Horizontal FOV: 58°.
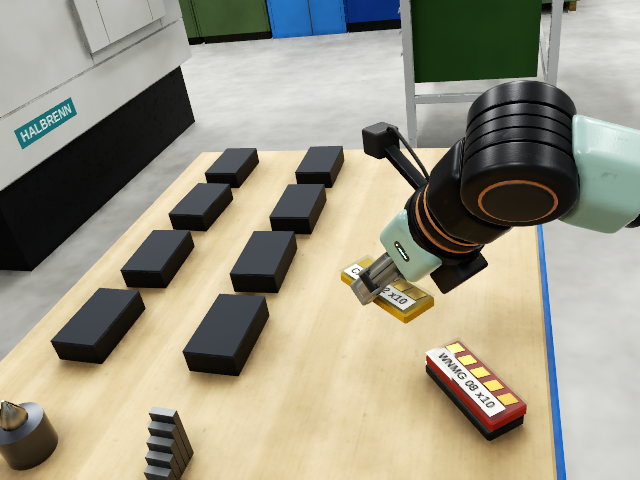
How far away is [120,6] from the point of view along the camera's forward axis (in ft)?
10.450

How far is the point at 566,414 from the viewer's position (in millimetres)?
1684

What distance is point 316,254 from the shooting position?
792mm

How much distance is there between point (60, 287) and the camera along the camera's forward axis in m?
2.626

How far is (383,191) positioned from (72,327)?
0.491 metres

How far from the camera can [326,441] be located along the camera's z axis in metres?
0.532

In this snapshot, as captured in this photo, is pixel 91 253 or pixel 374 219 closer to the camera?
pixel 374 219

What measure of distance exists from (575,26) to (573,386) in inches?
162.87

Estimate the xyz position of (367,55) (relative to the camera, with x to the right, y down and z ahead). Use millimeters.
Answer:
(416, -1617, 5062)

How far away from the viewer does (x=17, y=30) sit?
2554 millimetres

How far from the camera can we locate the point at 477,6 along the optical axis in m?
2.684

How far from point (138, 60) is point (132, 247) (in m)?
2.869

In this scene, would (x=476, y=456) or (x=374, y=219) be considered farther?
(x=374, y=219)

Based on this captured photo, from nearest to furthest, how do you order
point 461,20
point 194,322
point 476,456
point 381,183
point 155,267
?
point 476,456 < point 194,322 < point 155,267 < point 381,183 < point 461,20

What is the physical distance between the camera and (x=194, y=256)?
2.726 feet

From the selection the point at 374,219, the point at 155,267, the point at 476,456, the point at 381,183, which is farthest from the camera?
the point at 381,183

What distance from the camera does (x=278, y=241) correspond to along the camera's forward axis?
0.777m

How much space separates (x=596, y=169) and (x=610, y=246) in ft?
7.276

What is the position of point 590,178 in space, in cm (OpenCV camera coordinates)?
(16.1, -3.7, 34.3)

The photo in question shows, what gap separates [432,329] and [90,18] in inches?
115.27

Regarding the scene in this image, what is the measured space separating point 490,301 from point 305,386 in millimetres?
235

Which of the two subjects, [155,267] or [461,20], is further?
[461,20]

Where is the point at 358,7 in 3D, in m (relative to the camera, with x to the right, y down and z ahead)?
(0.376, -2.270, 5.640)
